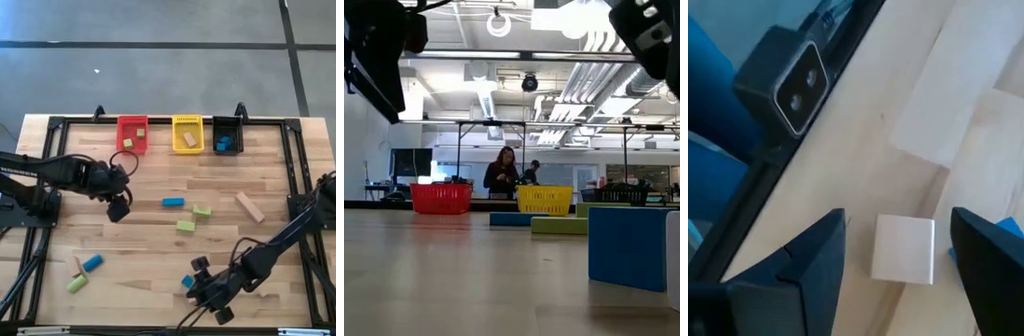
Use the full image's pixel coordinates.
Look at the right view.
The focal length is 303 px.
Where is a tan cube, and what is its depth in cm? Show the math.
Location: (905, 249)
Opposite edges: (901, 281), (908, 216)
Span in the image = sqrt((908 - 901)^2 + (281 - 216)^2) = 65 px
Actual span: about 3.1 cm
Depth = focal length * actual span / span in the image = 303 * 3.1 / 65 = 14.5 cm
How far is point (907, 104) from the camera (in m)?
0.207
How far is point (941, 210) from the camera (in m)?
0.181
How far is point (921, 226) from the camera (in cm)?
14.7
